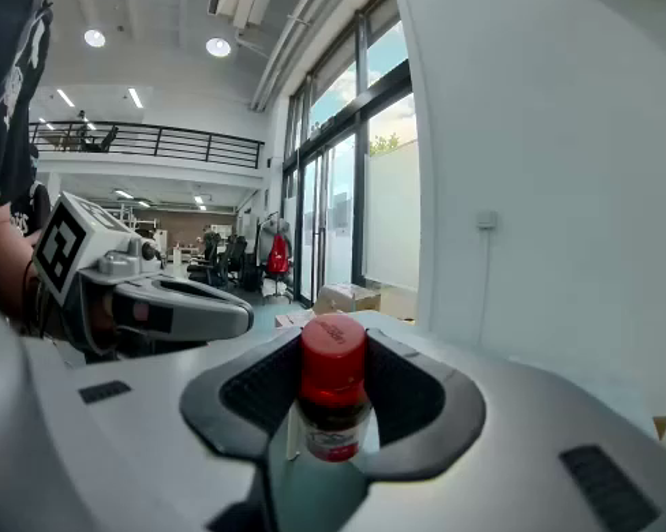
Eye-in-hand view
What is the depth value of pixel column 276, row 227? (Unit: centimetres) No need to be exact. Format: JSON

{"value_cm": 330}

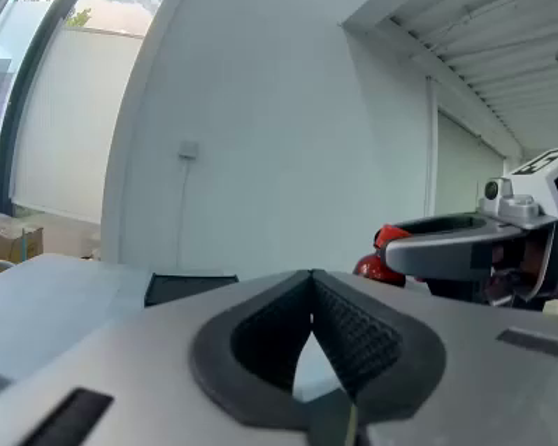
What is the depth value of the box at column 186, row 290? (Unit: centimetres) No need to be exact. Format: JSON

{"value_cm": 58}

